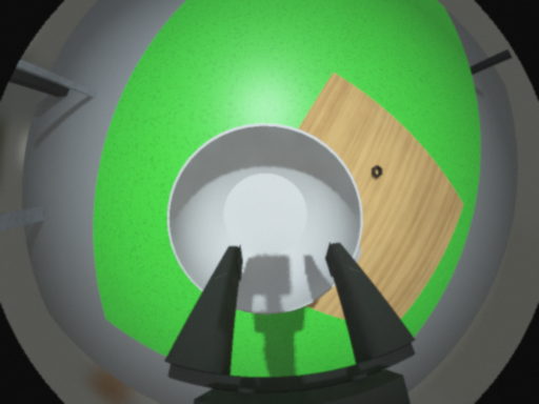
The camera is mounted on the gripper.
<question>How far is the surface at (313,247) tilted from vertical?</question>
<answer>44 degrees</answer>
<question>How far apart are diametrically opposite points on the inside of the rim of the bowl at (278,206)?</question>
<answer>15 cm</answer>
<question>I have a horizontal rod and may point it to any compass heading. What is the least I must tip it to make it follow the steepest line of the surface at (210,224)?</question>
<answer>44 degrees</answer>
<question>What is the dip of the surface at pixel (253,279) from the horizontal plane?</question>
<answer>54 degrees</answer>
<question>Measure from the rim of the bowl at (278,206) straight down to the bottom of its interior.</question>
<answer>6 cm</answer>
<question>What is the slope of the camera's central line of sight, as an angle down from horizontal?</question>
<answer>84 degrees</answer>
